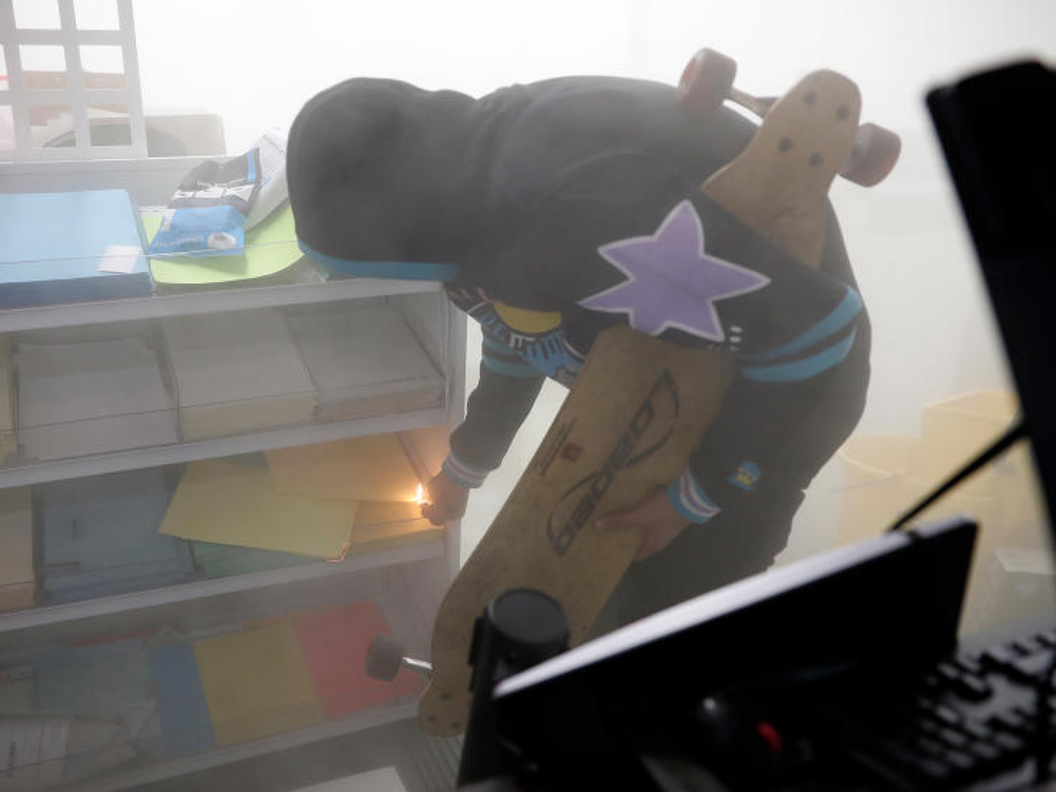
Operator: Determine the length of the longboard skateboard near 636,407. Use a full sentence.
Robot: In real life, the longboard skateboard near 636,407 is about 3.0 ft long.
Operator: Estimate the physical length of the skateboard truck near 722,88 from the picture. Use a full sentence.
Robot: Judging from the image, the skateboard truck near 722,88 is about 0.8 ft long.
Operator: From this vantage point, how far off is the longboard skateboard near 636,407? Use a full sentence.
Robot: The longboard skateboard near 636,407 is at a depth of 4.0 ft.
